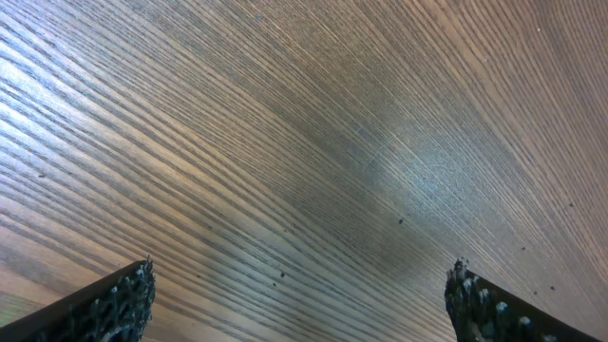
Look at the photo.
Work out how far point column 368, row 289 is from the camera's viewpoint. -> 24.3 centimeters
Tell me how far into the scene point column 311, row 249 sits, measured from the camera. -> 21.3 centimeters
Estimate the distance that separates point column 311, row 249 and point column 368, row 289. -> 6.8 centimeters
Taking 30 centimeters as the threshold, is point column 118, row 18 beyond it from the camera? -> No
